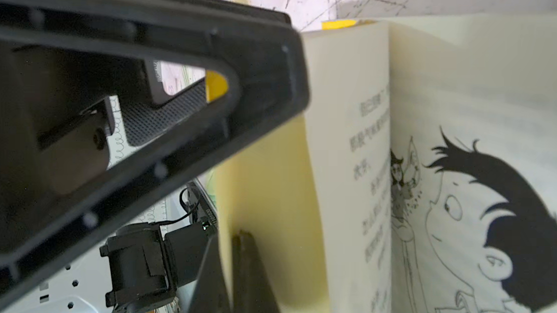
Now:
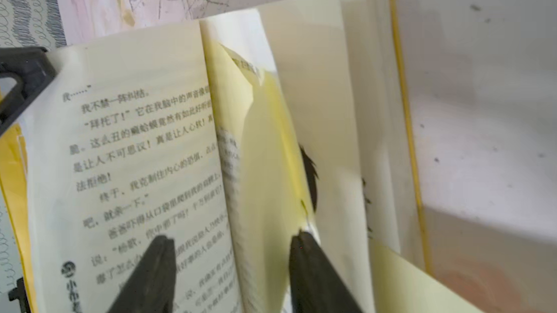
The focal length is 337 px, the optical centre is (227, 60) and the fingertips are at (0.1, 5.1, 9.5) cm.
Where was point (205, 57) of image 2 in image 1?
[391, 69]
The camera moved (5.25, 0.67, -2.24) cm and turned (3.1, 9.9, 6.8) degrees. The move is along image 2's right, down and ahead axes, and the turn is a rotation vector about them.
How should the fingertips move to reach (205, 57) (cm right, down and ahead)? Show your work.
In image 1: (391, 69)
Lens distortion: small
Corrected for the turn = (391, 69) rotated by (-3.1, -9.9, -6.8) degrees = (325, 71)
Disparity in x = 325 - 205 = 120 px
Pixels from centre = 325 - 227 = 98 px
Depth = (focal length * move right - pixels from centre * move ahead) / disparity = (337 * 5.25 - 98 * (-2.24)) / 120 = (1769.25 - (-219.52)) / 120 = 1988.77 / 120 = 16.6 cm
Right of the camera = (x - centre x) * depth / focal length = (205 - 227) * 16.6 / 337 = -1.1 cm
Down from the camera = (y - centre y) * depth / focal length = (57 - 60) * 16.6 / 337 = -0.1 cm
From the fingertips = (right, down, depth) - fingertips = (-1.1, -0.1, 16.6) - (0.1, 5.1, 9.5) = (-1.2, -5.2, 7.1) cm
Would the fingertips close on that exact spot? no
